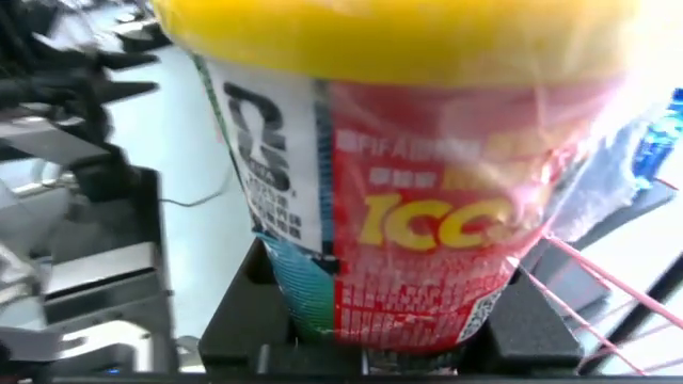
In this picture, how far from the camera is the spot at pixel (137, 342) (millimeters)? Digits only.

419

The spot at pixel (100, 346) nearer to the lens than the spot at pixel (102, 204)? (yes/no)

Yes.

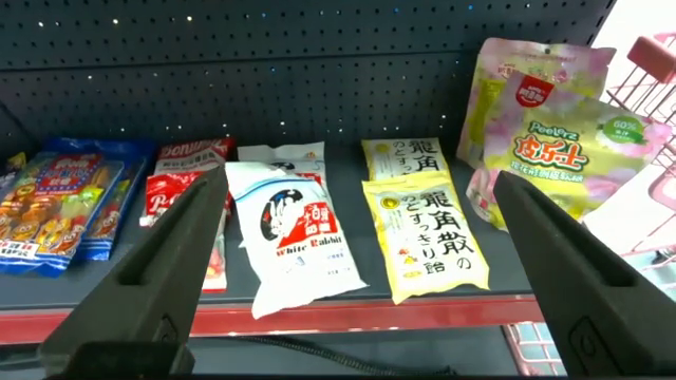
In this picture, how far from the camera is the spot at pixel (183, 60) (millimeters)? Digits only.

479

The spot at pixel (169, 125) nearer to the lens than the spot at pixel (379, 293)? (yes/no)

No.

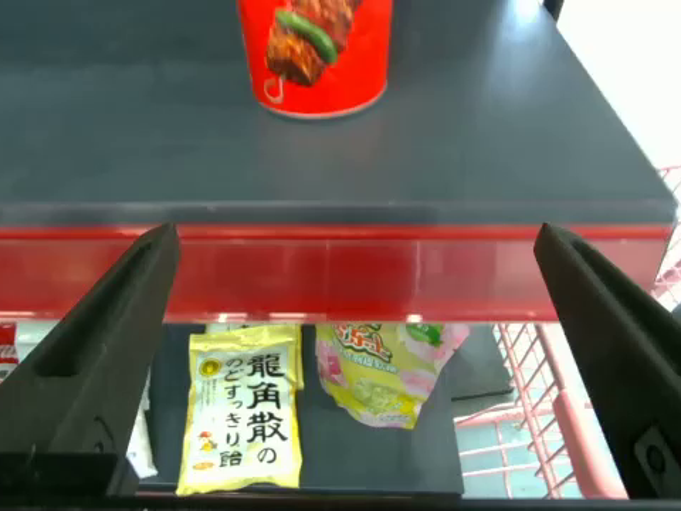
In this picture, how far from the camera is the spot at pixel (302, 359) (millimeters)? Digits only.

564

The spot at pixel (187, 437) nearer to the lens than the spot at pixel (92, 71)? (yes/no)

No.

